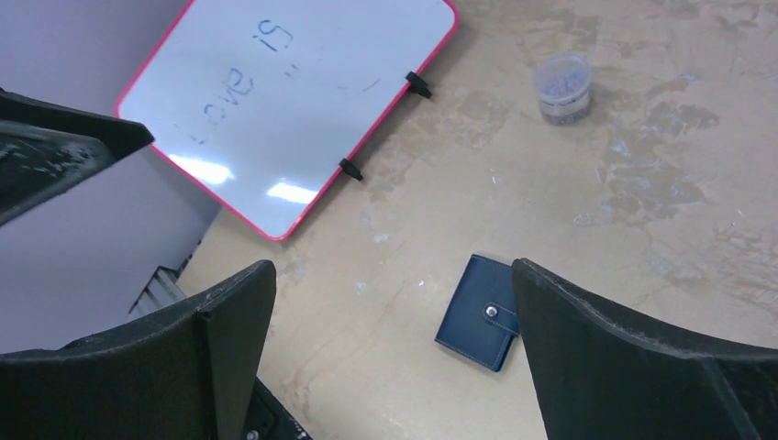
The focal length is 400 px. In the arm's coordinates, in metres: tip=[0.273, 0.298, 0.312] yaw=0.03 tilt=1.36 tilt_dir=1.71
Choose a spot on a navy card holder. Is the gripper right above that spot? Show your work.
Navy card holder: pixel (479, 325)
Where the gripper would land: (531, 358)
Gap right in the picture ≈ -0.045 m
Gap up in the picture ≈ 0.032 m
Picture right, in the arm's axes = (cos(yaw), sin(yaw)) = (cos(0.03), sin(0.03)) = (1.000, 0.030)
Picture up, in the arm's axes = (-sin(yaw), cos(yaw)) = (-0.030, 1.000)
Move = gap right * picture right + gap up * picture up = -0.045 * (1.000, 0.030) + 0.032 * (-0.030, 1.000) = (-0.046, 0.031) m
Target = tip + move = (0.273, 0.298) + (-0.046, 0.031) = (0.227, 0.329) m
Length of the move = sqrt((-0.046)^2 + 0.031^2) = 0.055 m
Lined up (within 0.02 m)? 0.055 >= 0.02, so no
